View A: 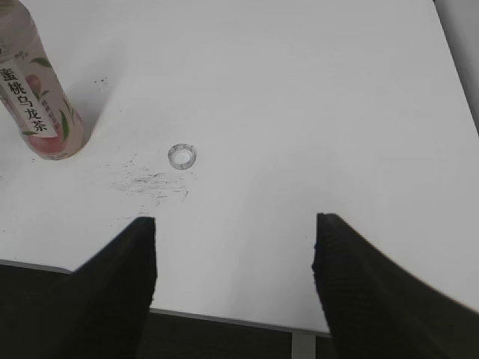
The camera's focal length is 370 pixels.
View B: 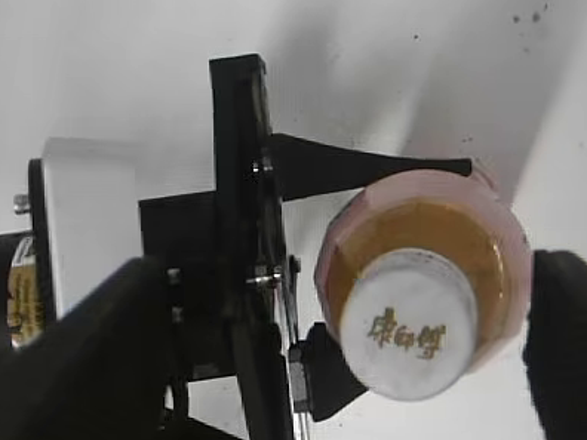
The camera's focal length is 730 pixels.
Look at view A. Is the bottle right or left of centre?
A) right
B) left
B
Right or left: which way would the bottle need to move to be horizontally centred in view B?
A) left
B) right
A
